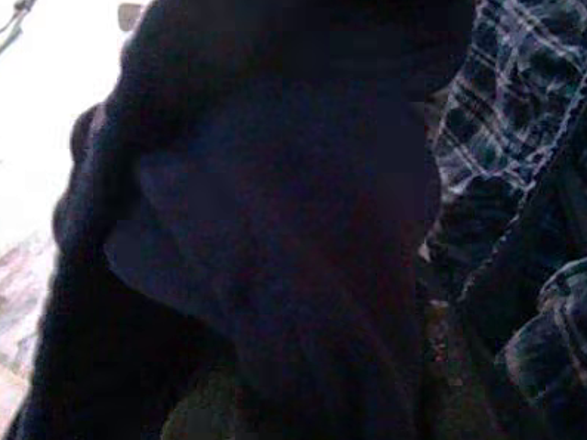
Question: I need to know: is point (294, 197) over 100 millimetres from the camera?
Answer: No

Question: camera to point (154, 110) distance pls
In millimetres, please. A rough figure will do. Leave out the unit.
Answer: 66

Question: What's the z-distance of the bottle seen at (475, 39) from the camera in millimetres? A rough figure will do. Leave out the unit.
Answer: Bottle not found

Question: Give a pixel on a navy cloth, and its distance along the optical axis in millimetres.
Answer: (283, 185), 63 millimetres

